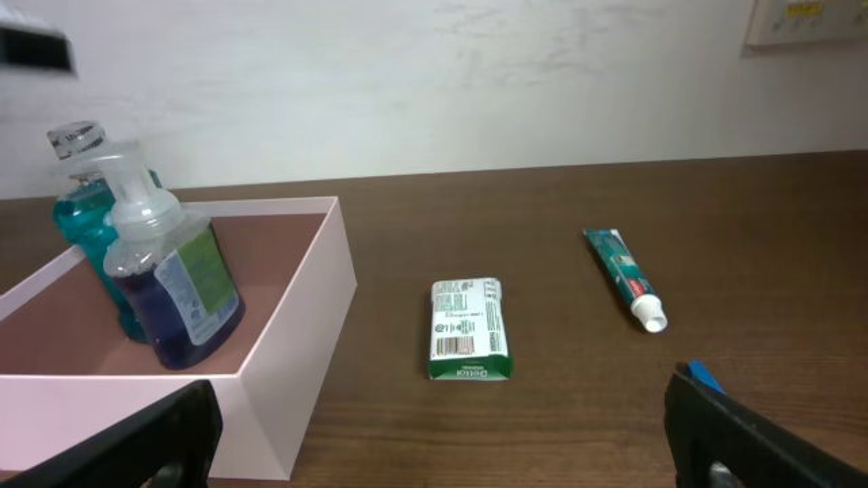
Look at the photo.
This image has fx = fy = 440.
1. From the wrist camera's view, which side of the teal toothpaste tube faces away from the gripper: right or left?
right
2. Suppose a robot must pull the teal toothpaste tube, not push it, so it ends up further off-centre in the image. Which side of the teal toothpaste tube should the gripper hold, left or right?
right
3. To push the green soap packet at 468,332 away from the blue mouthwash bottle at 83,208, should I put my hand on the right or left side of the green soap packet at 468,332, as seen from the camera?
left
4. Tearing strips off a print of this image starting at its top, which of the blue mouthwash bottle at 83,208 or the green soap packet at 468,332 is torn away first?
the blue mouthwash bottle
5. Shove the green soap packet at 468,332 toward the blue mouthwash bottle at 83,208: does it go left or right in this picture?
left
